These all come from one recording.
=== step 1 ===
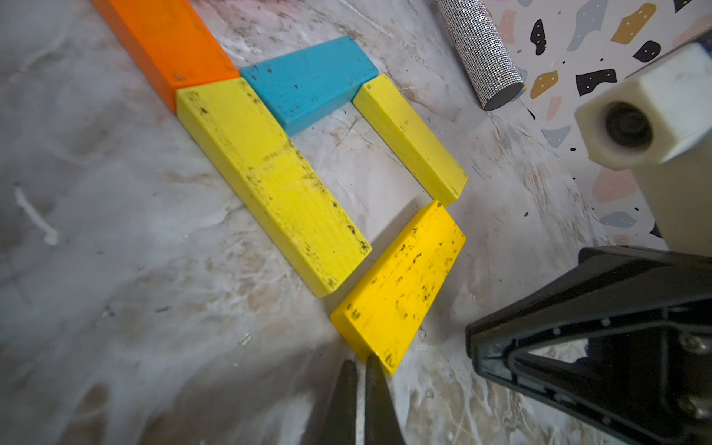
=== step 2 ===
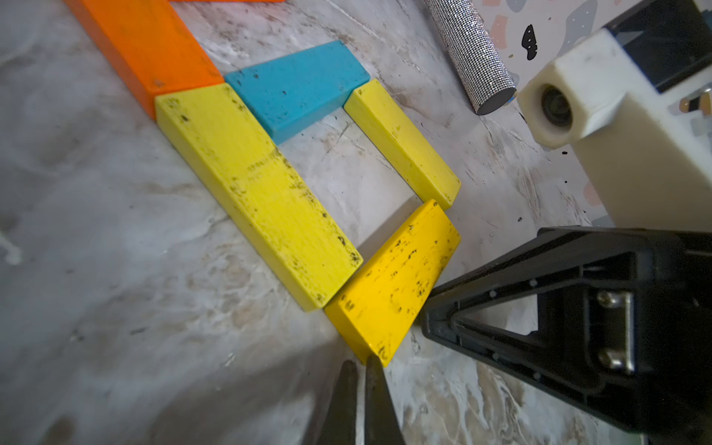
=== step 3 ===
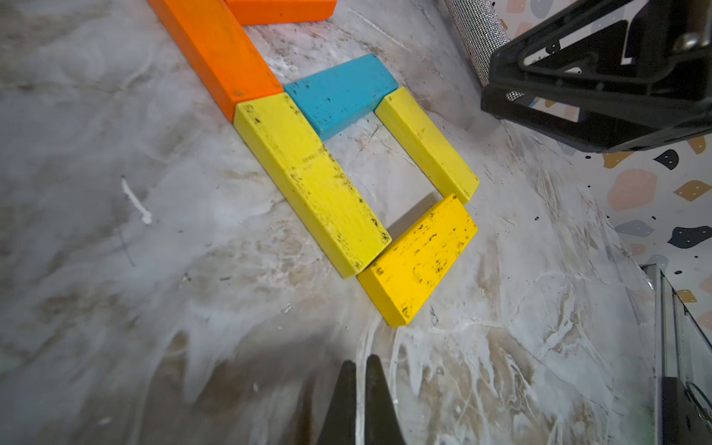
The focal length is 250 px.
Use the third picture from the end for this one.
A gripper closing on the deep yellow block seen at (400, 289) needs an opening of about 3.2 centimeters.
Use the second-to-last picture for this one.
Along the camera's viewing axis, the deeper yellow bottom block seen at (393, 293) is 10.8 centimeters out.
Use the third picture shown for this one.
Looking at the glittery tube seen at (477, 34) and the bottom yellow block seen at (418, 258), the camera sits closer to the bottom yellow block.
